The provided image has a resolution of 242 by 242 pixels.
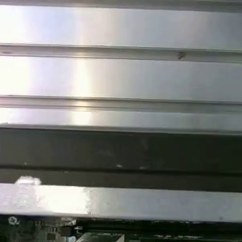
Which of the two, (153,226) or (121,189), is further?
(153,226)

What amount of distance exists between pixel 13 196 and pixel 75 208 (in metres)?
0.01

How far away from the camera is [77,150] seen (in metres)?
0.07

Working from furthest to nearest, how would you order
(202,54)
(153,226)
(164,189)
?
1. (202,54)
2. (153,226)
3. (164,189)

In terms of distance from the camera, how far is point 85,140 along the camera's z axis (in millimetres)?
68

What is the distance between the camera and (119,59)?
0.825 feet

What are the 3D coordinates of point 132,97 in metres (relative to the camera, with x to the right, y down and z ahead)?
(0.010, -0.018, 0.247)

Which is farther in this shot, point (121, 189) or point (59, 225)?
point (59, 225)

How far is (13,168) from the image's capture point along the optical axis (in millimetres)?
71

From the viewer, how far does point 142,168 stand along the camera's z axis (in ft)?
0.22

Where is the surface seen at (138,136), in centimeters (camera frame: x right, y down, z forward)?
(0.4, 0.3, 6.7)

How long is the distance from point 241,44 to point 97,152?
0.685 feet

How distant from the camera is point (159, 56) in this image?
0.25m

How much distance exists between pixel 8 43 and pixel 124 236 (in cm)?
17.0

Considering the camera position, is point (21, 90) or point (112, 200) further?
point (21, 90)

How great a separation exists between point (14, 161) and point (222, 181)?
45mm

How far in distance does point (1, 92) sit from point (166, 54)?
129 mm

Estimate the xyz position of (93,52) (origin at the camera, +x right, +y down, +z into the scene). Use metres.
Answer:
(-0.020, -0.052, 0.254)

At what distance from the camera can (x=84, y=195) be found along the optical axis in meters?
0.07

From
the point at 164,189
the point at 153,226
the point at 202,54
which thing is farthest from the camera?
the point at 202,54

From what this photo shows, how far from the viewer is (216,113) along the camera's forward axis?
0.783 ft

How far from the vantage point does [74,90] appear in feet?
0.83
